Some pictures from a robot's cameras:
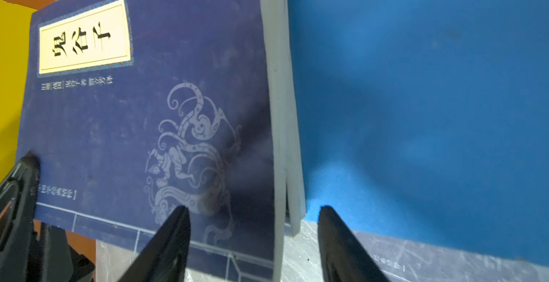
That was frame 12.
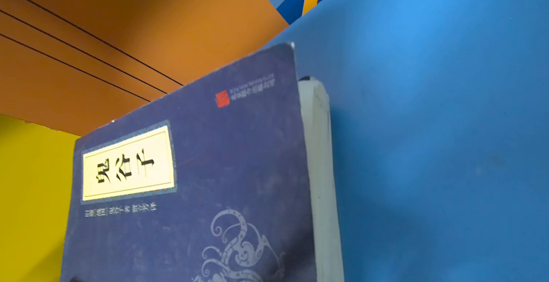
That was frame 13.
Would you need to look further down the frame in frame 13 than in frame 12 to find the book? Yes.
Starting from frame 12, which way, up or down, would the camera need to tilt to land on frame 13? Up.
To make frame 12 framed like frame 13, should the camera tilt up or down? Up.
